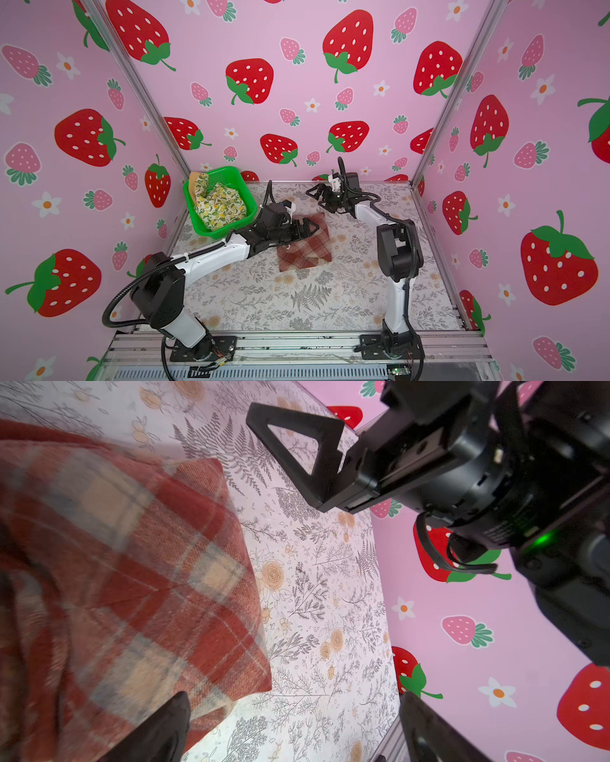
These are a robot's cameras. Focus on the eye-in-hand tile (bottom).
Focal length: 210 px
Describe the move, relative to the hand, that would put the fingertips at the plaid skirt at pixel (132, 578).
11.7 cm left; 2.0 cm up; 7.9 cm forward

